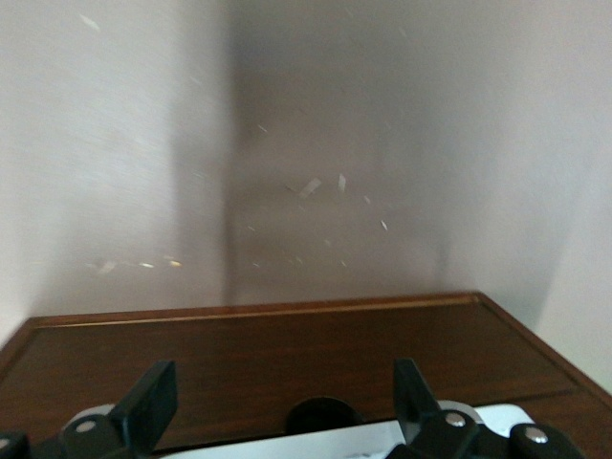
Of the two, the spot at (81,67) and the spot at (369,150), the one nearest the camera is the spot at (81,67).
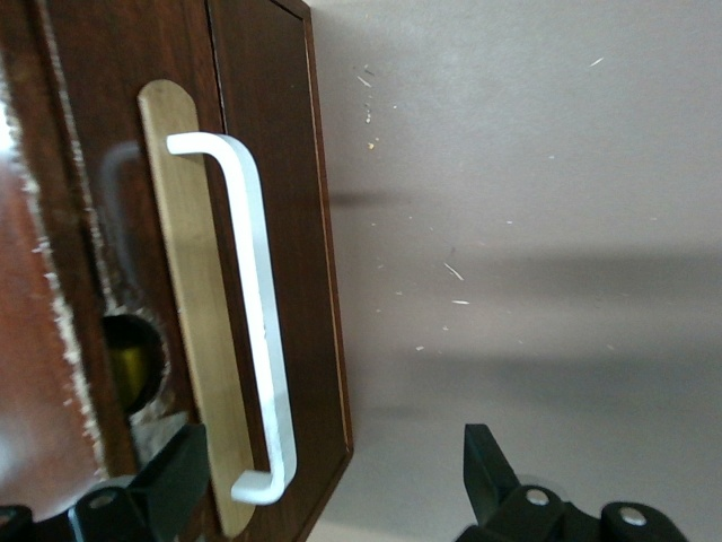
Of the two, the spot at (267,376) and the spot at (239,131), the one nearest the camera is the spot at (267,376).
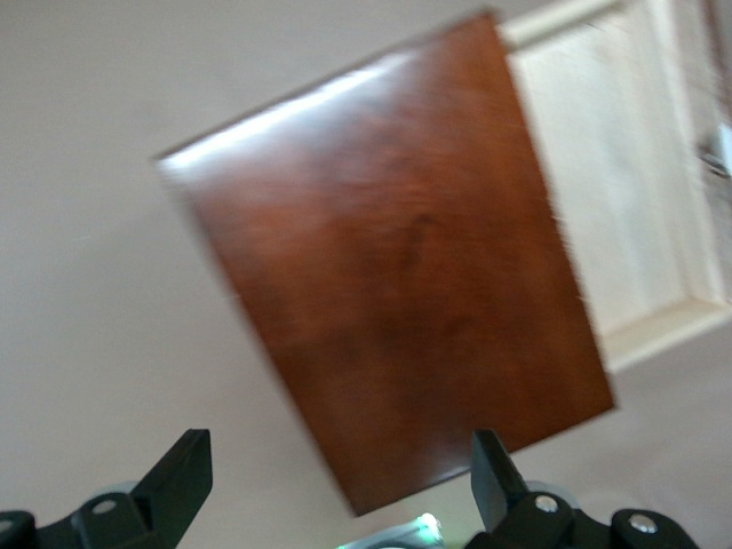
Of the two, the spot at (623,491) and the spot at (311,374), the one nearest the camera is the spot at (311,374).
